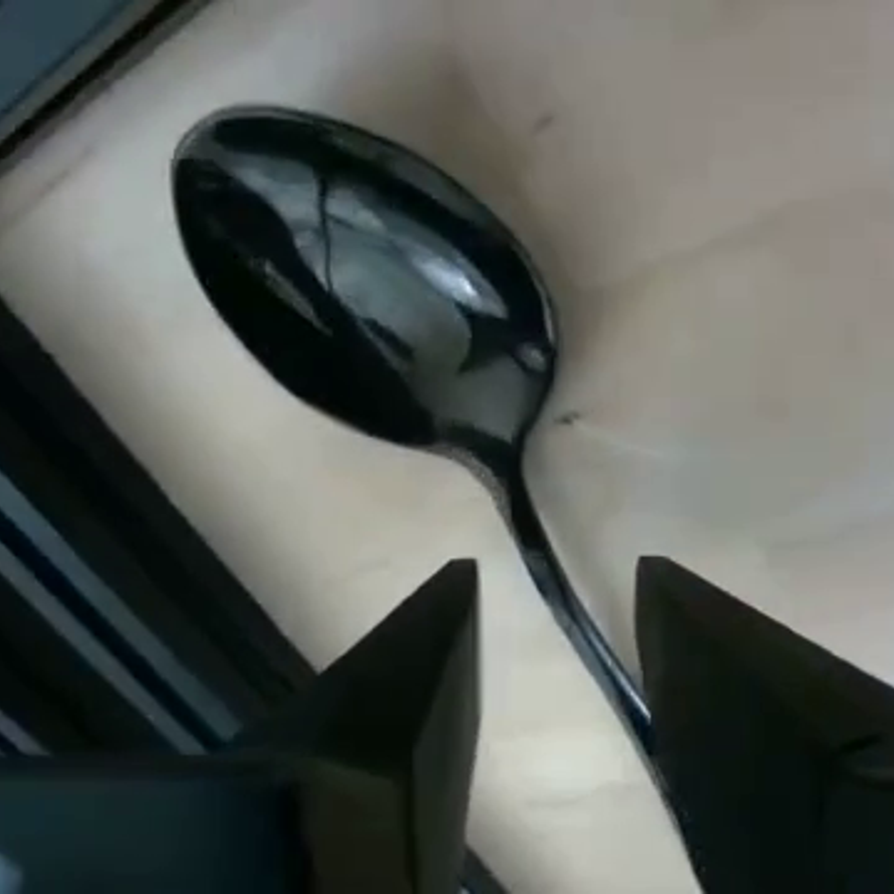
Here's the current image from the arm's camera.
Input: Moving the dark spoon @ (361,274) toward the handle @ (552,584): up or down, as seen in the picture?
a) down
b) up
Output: a)
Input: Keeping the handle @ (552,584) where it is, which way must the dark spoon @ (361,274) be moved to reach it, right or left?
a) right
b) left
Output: a)
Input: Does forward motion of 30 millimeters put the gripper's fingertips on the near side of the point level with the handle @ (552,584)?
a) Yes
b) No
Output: b)
